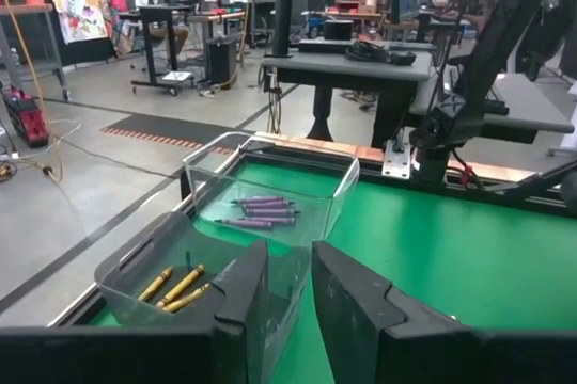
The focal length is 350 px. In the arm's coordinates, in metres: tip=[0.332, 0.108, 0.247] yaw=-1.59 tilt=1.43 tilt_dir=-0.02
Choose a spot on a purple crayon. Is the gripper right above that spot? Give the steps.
Purple crayon: pixel (240, 223)
Spot straight below the gripper: below the image
Error right in the image ≈ -0.039 m
Error up in the image ≈ 0.371 m
Image right, in the arm's axes = (cos(yaw), sin(yaw)) = (cos(-1.59), sin(-1.59)) = (-0.019, -1.000)
Image up, in the arm's axes = (-sin(yaw), cos(yaw)) = (1.000, -0.019)
Move = error right × image right + error up × image up = -0.039 × (-0.019, -1.000) + 0.371 × (1.000, -0.019) = (0.372, 0.032) m
New position = tip + move = (0.332, 0.108) + (0.372, 0.032) = (0.704, 0.140) m
Distance to move = √(0.372² + 0.032²) = 0.373 m
Lined up (within 0.02 m)? 0.373 ≥ 0.02, so no
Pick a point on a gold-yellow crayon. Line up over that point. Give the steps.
Gold-yellow crayon: pixel (196, 272)
Spot straight below the gripper: below the image
Error right in the image ≈ -0.090 m
Error up in the image ≈ 0.254 m
Image right, in the arm's axes = (cos(yaw), sin(yaw)) = (cos(-1.59), sin(-1.59)) = (-0.019, -1.000)
Image up, in the arm's axes = (-sin(yaw), cos(yaw)) = (1.000, -0.019)
Move = error right × image right + error up × image up = -0.090 × (-0.019, -1.000) + 0.254 × (1.000, -0.019) = (0.256, 0.085) m
New position = tip + move = (0.332, 0.108) + (0.256, 0.085) = (0.588, 0.193) m
Distance to move = √(0.256² + 0.085²) = 0.270 m
Lined up to begin with (within 0.02 m)? 0.270 ≥ 0.02, so no
